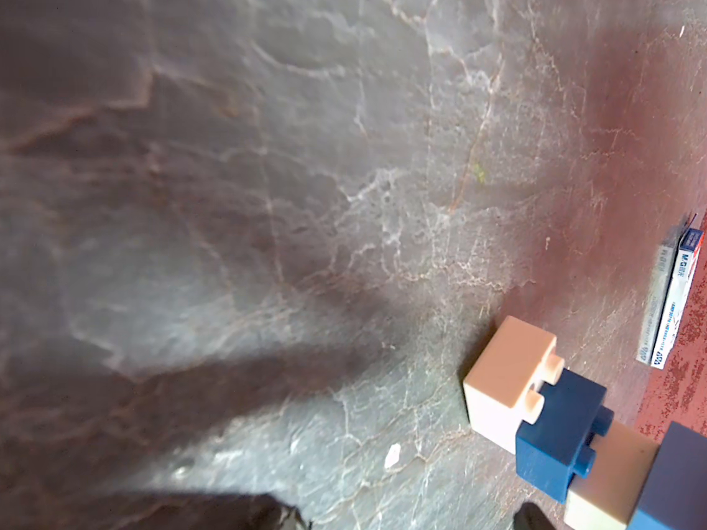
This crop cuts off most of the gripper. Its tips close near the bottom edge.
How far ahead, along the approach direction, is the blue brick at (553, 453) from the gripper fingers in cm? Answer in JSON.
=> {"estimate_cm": 3.8}
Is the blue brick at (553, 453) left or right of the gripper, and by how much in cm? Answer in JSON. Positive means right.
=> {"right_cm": 4.9}
